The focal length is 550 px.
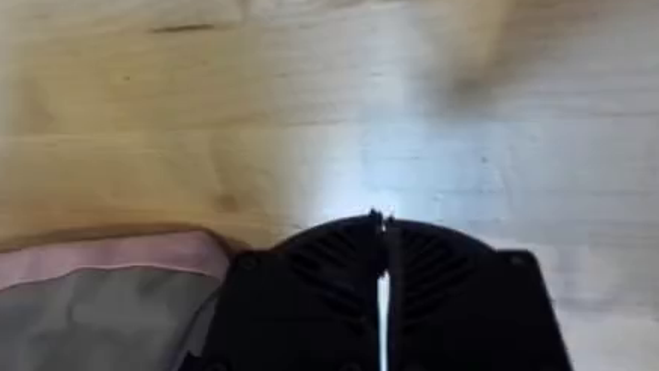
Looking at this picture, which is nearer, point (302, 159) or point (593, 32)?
point (593, 32)

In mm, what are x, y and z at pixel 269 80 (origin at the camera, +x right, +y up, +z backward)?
(-24, 42, -223)

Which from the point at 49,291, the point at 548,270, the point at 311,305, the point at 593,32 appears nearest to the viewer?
the point at 311,305

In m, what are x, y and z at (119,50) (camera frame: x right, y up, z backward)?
(-0.089, 0.058, -0.243)

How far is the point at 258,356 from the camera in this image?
11.9cm

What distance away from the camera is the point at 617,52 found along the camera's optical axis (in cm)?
16.9

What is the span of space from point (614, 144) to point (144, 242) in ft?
0.734

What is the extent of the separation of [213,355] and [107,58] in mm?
172

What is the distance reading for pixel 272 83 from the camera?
0.733 feet

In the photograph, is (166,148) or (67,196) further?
(67,196)

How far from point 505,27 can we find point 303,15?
7.2 centimetres

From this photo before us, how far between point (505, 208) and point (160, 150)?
160mm

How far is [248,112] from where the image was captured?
0.772 feet

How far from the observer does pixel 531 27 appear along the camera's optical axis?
17.4cm

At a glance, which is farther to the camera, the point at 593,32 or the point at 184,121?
the point at 184,121

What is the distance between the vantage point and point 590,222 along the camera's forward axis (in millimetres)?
205

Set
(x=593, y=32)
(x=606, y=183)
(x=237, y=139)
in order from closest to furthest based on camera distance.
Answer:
(x=593, y=32) → (x=606, y=183) → (x=237, y=139)

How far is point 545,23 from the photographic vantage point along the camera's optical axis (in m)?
0.172

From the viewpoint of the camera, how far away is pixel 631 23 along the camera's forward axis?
16.3 cm

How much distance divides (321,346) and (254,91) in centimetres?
13.4

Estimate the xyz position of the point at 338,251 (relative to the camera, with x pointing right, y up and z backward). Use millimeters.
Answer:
(3, -19, -159)

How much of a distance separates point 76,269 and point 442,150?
20.2 centimetres

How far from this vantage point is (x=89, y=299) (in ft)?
0.920
